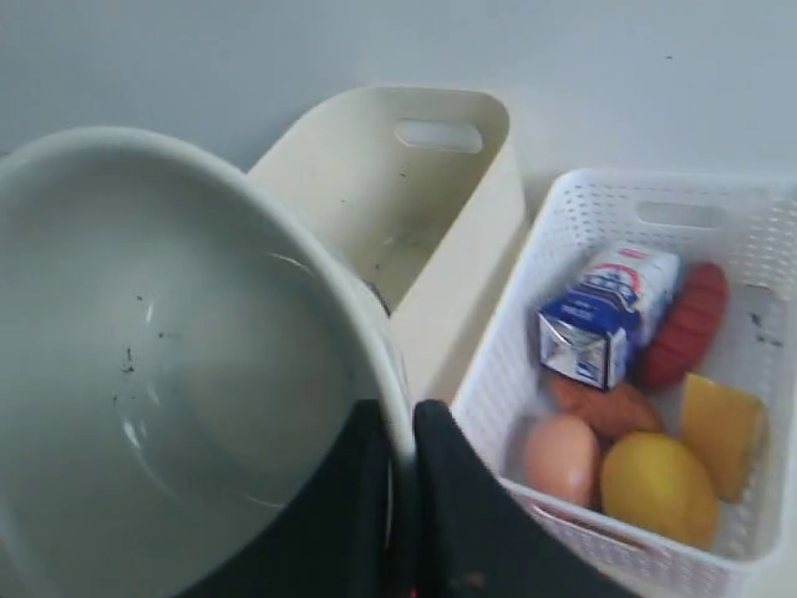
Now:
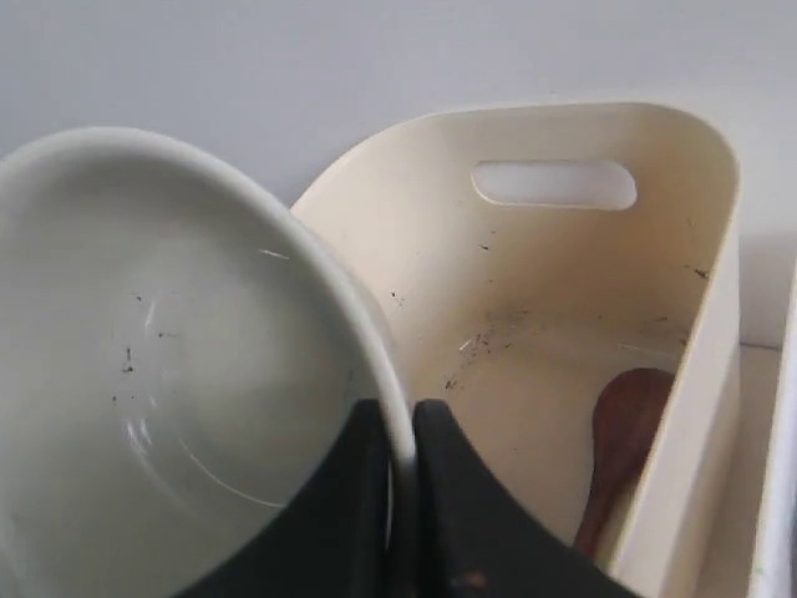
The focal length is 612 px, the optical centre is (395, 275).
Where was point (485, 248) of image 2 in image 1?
[403, 175]
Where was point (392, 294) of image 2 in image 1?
[342, 201]
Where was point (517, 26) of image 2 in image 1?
[418, 43]
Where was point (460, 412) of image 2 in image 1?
[381, 282]
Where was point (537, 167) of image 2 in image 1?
[432, 125]
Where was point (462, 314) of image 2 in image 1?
[387, 220]
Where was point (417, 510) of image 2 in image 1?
on the gripper
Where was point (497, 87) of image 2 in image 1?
[409, 75]
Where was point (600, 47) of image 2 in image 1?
[461, 60]
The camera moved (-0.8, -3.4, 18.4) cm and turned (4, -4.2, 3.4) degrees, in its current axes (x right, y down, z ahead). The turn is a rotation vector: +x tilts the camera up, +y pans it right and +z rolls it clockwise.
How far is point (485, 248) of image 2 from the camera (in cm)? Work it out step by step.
Same point in image 1: (403, 175)
Lens distortion: small
Corrected for the turn = (403, 175) rotated by (-4, 4.2, -3.4) degrees = (443, 217)
Shift in x = 443 − 485 = -42 px
Pixels from centre = 443 − 395 = 48 px
Depth = (focal length × move right − pixels from centre × move ahead) / shift = (612 × (-0.8) − 48 × 18.4) / (-42) = (-489.6 − 883.2) / (-42) = -1372.8 / (-42) = 32.7 cm
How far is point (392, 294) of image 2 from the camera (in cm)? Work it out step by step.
Same point in image 1: (342, 201)
Lens distortion: small
Corrected for the turn = (342, 201) rotated by (-4, 4.2, -3.4) degrees = (384, 246)
Shift in y = 246 − 294 = -48 px
Pixels from centre = 246 − 275 = -29 px
Depth = (focal length × move down − pixels from centre × move ahead) / shift = (612 × (-3.4) − (-29) × 18.4) / (-48) = (-2080.8 − (-533.6)) / (-48) = -1547.2 / (-48) = 32.2 cm
